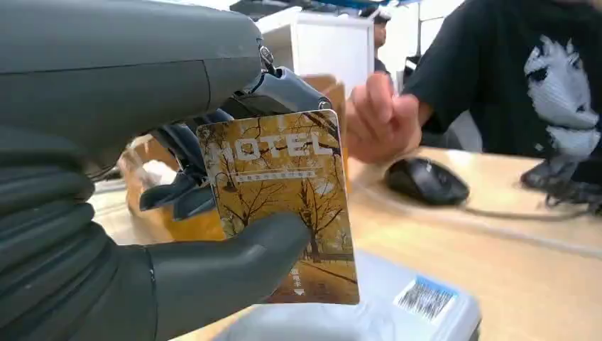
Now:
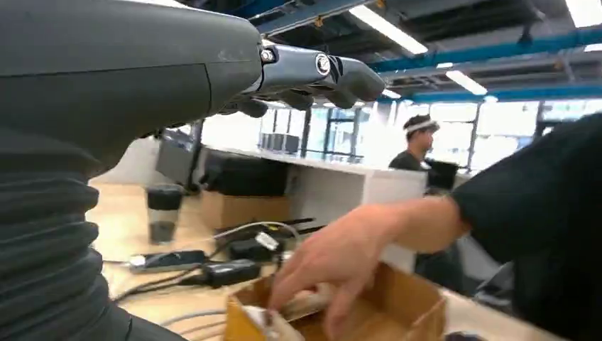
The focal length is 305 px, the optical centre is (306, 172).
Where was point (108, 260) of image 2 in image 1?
hidden
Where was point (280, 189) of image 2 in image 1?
hidden
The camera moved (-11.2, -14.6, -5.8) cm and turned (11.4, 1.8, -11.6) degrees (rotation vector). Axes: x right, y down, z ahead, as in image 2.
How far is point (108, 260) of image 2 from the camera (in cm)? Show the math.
Match in image 1: hidden, so can't triangulate
Depth by eye ≈ 64.8 cm
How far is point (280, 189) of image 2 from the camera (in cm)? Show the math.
Match in image 1: hidden, so can't triangulate
Depth by eye ≈ 97.6 cm
